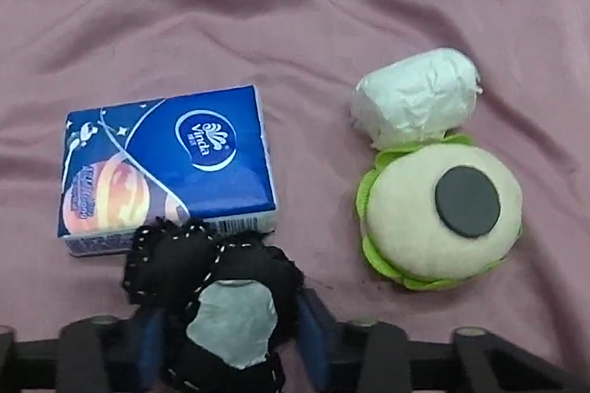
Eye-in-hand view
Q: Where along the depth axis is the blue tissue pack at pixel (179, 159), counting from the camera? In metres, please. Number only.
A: 0.159
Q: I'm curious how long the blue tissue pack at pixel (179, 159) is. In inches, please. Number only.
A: 2.7
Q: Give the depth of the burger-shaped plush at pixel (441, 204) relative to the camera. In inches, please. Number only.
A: 5.7
